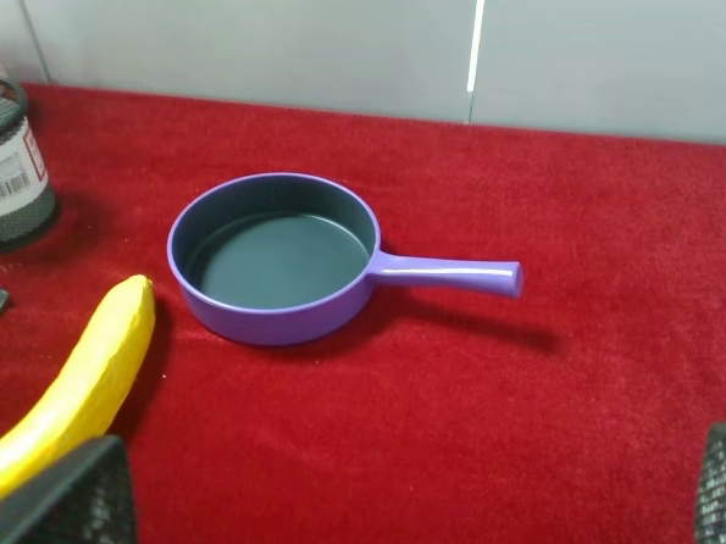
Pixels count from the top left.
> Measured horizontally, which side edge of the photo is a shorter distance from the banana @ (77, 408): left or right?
left
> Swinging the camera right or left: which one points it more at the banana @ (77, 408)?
left
